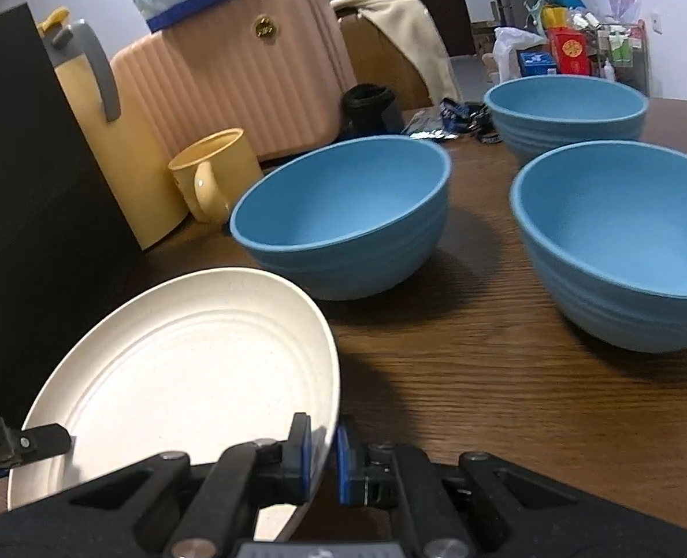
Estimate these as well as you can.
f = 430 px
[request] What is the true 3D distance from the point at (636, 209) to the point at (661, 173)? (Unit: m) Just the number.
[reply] 0.032
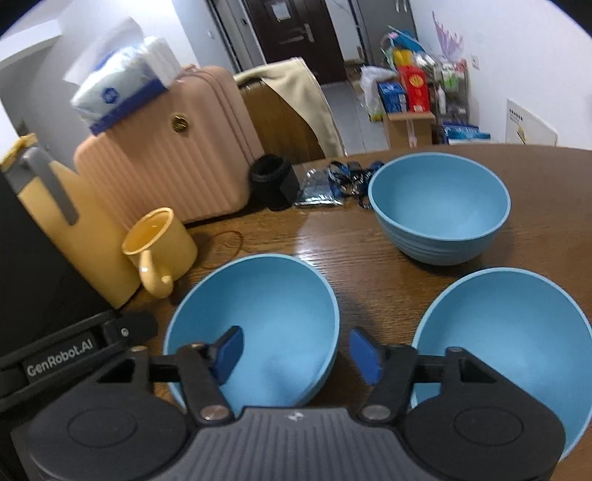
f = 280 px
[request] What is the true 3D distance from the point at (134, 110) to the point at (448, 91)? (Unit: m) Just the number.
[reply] 1.860
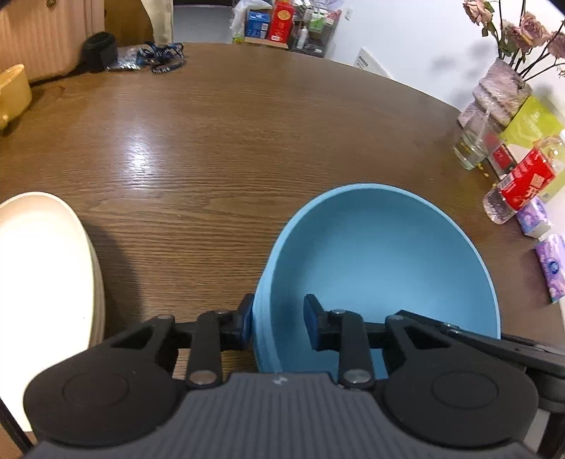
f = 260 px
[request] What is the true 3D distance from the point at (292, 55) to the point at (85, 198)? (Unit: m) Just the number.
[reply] 0.495
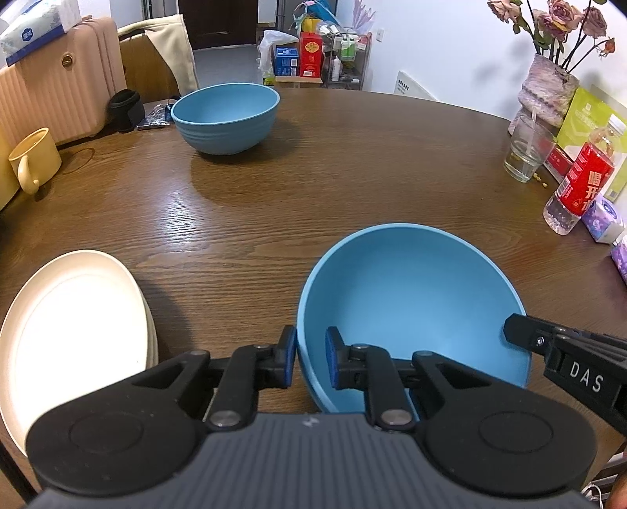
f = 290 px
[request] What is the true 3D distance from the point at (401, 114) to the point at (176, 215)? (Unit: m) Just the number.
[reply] 0.467
